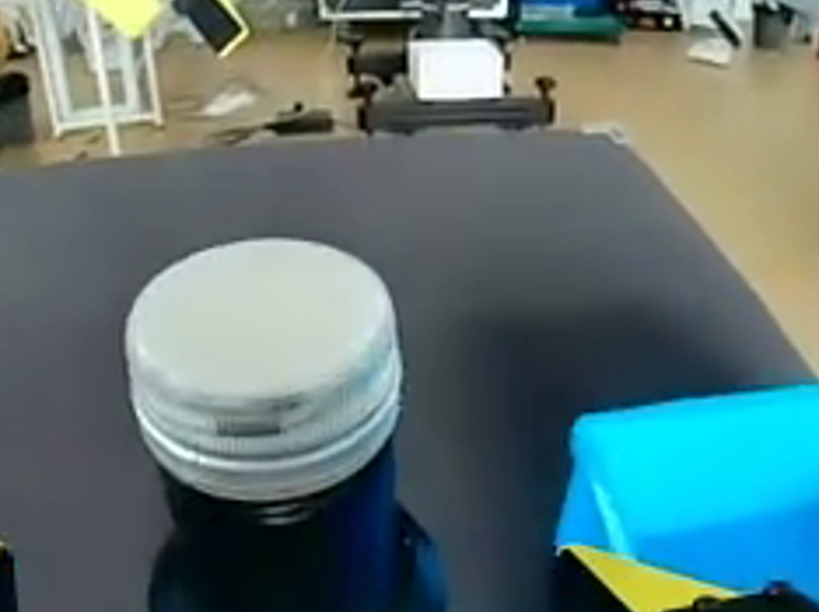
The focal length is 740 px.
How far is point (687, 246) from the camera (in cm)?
47.9
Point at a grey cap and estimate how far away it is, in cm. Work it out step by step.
Position in the image: (260, 340)
Edge pixels: (131, 370), (400, 370)
Apparent size = 400 − 131 = 269 px
True size ≈ 3.8 cm
Depth = focal length × true size / apparent size = 740 × 3.8 / 269 = 10.5 cm
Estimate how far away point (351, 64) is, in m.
2.843
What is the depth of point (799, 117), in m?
2.670
